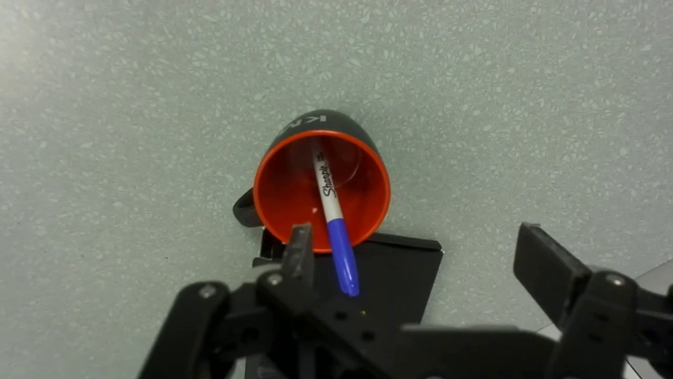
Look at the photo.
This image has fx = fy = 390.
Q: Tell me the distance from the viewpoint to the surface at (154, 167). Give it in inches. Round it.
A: 13 in
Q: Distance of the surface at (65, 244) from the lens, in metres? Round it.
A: 0.37 m
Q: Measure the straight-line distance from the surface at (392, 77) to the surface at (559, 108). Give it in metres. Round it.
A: 0.14 m
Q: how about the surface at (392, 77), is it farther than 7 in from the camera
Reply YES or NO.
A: YES
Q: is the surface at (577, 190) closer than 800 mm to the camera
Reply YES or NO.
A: YES
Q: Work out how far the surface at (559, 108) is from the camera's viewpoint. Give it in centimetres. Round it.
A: 31 cm
